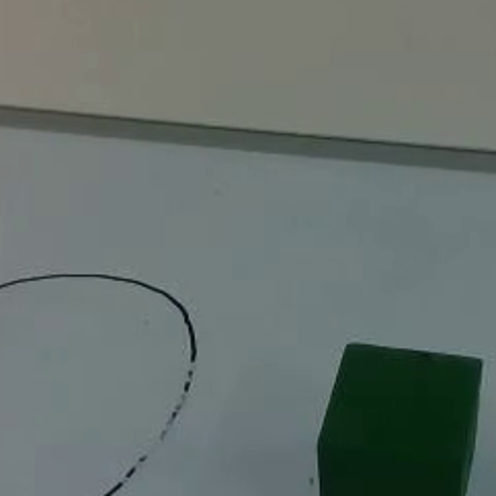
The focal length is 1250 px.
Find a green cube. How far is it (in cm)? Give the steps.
Position in the image: (400, 441)
Endpoints: (318, 435), (475, 453)
Size in pixels = √((475 - 318)² + (453 - 435)²) = 158 px
Physical size ≈ 5.3 cm
Distance = focal length · physical size / size in pixels = 1250 · 5.3 / 158 = 41.9 cm
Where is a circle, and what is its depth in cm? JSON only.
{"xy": [37, 402], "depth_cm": 49.9}
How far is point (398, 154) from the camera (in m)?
0.591
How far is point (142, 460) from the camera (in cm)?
47.6
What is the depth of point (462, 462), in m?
0.405
